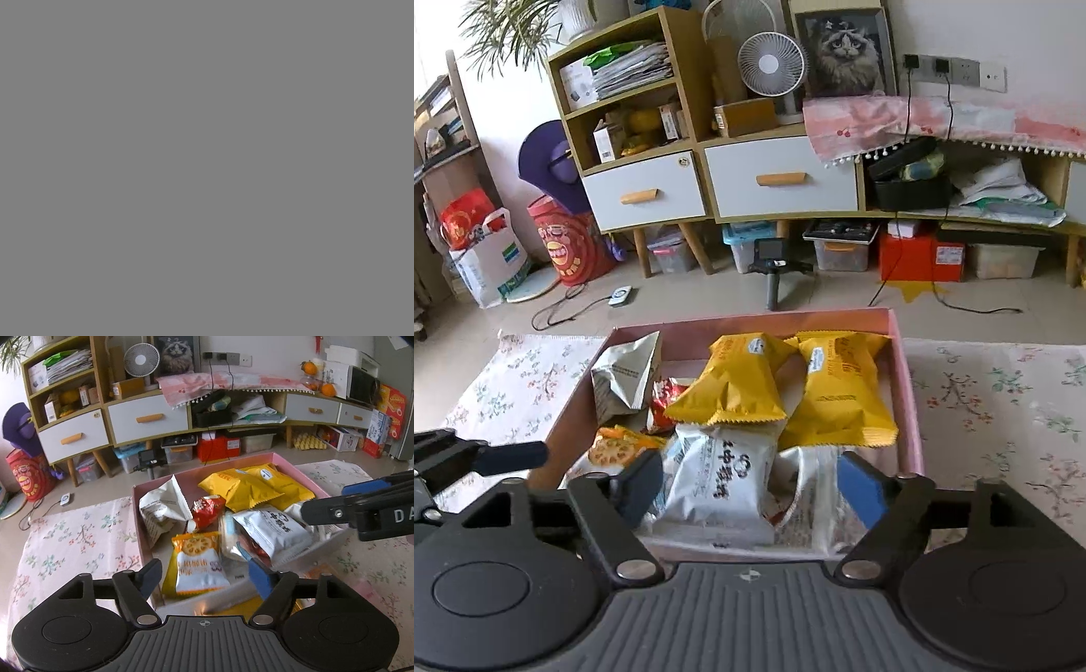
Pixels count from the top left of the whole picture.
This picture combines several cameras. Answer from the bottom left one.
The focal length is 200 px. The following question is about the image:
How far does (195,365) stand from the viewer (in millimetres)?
922

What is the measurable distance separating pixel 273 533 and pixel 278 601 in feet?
0.41

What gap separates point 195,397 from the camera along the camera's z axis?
2.679 ft

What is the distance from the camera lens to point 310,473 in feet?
1.21

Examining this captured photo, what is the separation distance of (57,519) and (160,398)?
0.70 meters

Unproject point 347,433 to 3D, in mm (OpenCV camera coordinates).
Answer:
(1017, -527, 1109)

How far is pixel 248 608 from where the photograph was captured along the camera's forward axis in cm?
17.1

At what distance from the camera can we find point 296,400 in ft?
3.04

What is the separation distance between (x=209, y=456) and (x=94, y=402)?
0.68 m

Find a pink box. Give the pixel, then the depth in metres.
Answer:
(138, 522), 0.224 metres

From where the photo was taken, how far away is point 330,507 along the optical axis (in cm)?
10.6

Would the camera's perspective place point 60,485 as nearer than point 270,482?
No

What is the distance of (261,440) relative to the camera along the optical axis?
110.0cm

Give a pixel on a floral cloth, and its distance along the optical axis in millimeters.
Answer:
[80,540], 255 millimeters

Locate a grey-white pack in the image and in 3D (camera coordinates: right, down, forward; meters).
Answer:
[160,511], at (-0.057, 0.009, 0.237)

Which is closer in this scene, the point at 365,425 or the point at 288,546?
the point at 288,546

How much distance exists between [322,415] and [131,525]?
4.235ft

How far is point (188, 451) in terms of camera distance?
1033mm

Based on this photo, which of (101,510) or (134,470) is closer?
(101,510)

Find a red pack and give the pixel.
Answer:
(207, 511)

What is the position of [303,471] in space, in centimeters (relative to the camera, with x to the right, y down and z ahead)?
(20.2, -6.9, 37.7)

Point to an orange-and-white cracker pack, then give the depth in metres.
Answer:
(200, 564), 0.182 metres
